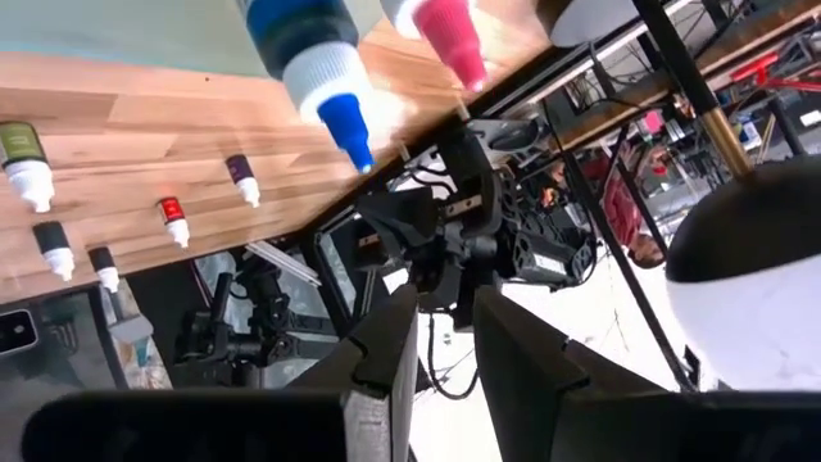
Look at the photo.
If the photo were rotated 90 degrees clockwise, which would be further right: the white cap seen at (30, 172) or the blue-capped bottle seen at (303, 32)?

The blue-capped bottle.

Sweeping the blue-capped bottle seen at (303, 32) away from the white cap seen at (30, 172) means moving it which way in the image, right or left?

Right.

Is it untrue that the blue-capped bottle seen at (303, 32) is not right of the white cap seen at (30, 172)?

Yes.

